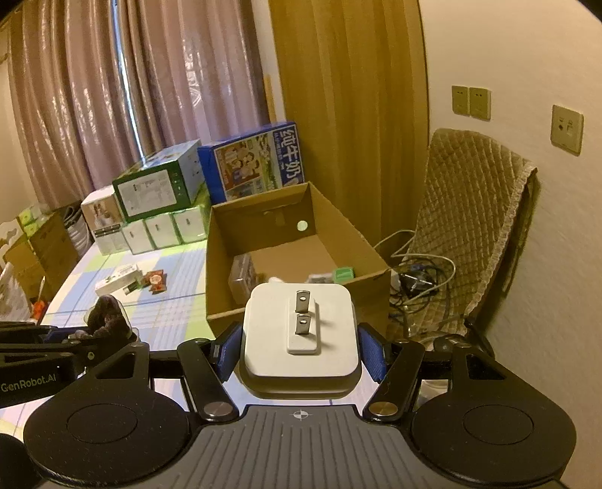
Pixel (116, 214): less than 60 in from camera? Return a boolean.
true

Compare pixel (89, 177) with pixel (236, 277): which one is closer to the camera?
Should be pixel (236, 277).

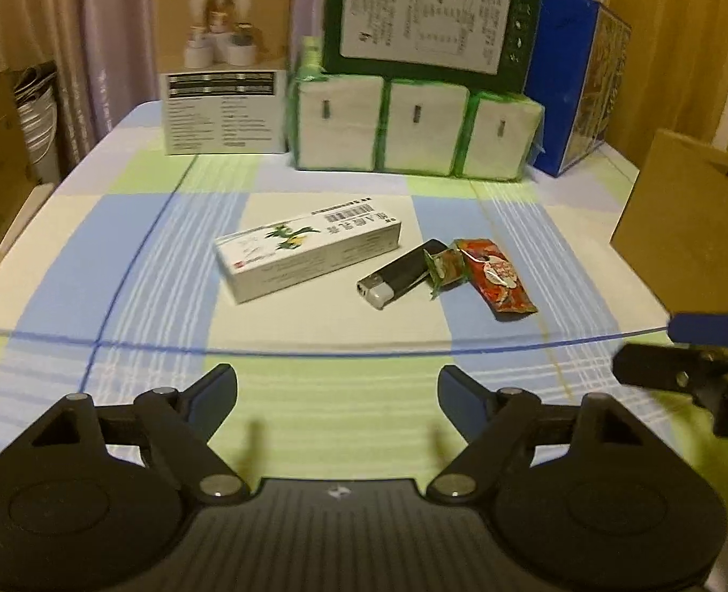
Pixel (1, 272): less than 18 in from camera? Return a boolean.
true

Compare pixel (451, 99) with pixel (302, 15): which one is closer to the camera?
Should be pixel (451, 99).

